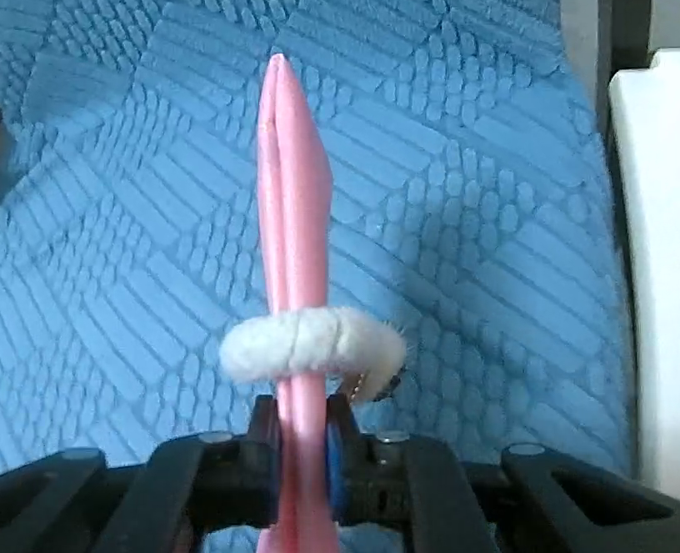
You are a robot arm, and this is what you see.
<question>What's the spatial distance between the blue textured mat @ (136, 213) and pixel (654, 219) in millimeters?</question>
<answer>about 248 mm</answer>
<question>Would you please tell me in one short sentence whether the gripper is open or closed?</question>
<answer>The gripper is closed around the pink item.</answer>
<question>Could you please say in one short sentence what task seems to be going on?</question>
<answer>The gripper seems to be handling a long pink item with a fuzzy white ring around it.</answer>
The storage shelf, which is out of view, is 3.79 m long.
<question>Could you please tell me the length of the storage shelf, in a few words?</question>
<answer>3.79 m</answer>
<question>For this image, determine the depth of pixel (164, 209). Give it in millimeters.</question>
<answer>about 302 mm</answer>
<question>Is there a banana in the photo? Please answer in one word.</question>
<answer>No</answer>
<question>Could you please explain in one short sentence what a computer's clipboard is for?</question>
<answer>It temporarily holds copied or cut data so that it can be pasted elsewhere.</answer>
